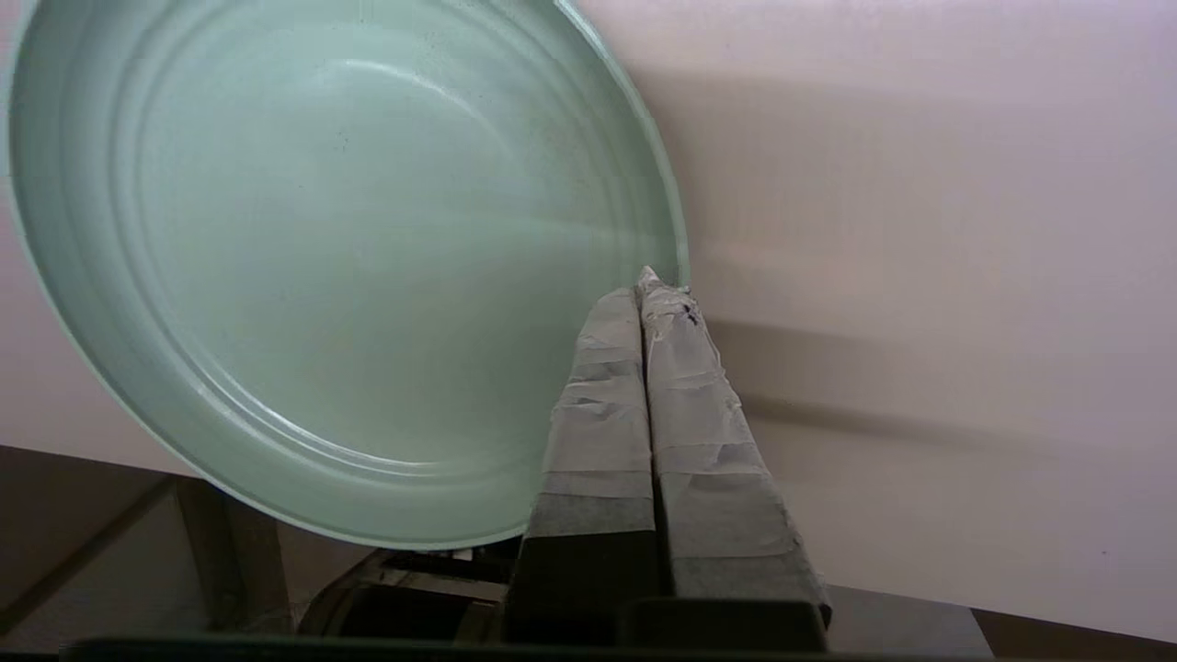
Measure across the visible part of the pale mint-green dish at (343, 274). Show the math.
True span ≈ 19.4 cm
Endpoints: (40, 274), (686, 274)
Apparent span = 686 − 40 = 646 px
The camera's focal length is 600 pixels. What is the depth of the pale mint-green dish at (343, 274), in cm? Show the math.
Depth = focal length × true span ÷ apparent span = 600 × 19.4 ÷ 646 = 18.0 cm
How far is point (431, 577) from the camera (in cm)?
53.6
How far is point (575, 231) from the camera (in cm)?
16.9
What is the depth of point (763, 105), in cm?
14.8
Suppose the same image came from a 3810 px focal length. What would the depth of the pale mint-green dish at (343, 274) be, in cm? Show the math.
Depth = focal length × true span ÷ apparent span = 3810 × 19.4 ÷ 646 = 114.4 cm
